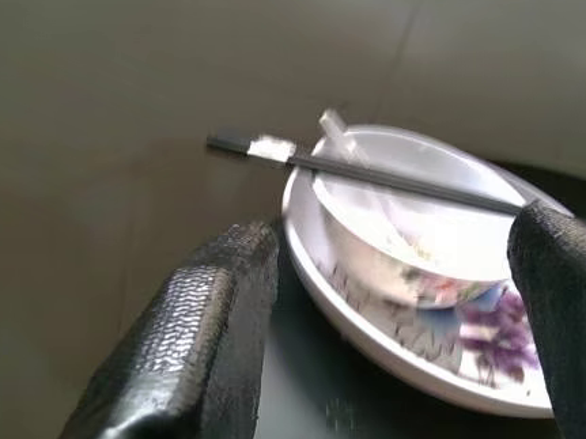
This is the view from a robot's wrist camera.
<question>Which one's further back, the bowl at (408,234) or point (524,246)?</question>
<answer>the bowl at (408,234)</answer>
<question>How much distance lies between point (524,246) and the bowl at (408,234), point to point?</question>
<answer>around 19.3 cm</answer>
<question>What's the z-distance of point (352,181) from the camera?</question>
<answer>around 26.3 cm</answer>
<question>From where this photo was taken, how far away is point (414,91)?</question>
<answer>around 43.8 cm</answer>
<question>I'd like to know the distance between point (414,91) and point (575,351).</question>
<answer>around 39.2 cm</answer>
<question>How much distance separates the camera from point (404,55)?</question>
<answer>around 41.8 cm</answer>
